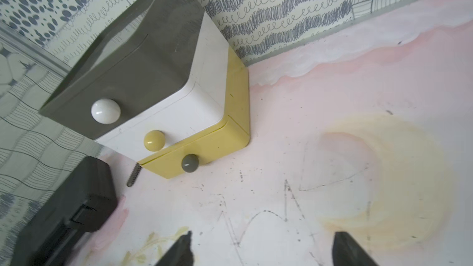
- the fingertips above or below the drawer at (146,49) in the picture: Below
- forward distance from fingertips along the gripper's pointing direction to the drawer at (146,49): 0.16 m
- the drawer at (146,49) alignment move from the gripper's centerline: Left: 0.12 m and up: 0.06 m
